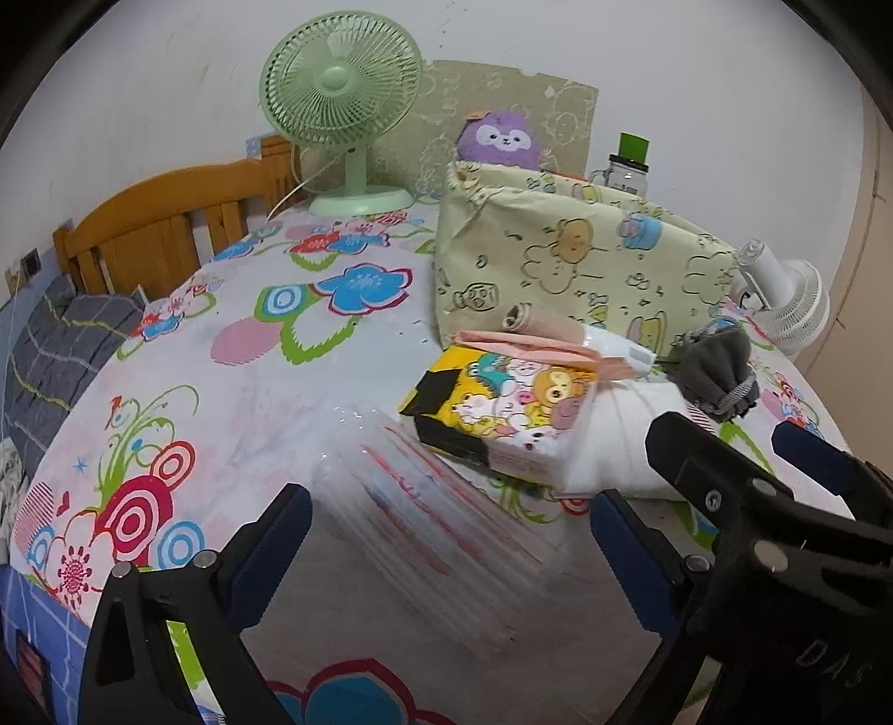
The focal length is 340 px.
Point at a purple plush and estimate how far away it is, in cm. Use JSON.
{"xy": [503, 139], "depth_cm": 44.9}
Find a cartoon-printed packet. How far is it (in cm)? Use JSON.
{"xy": [503, 414], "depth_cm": 13.2}
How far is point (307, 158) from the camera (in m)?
0.518
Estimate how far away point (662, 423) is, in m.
0.092
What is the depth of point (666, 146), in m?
0.484
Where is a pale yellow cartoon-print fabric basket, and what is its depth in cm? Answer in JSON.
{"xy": [600, 255], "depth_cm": 16.0}
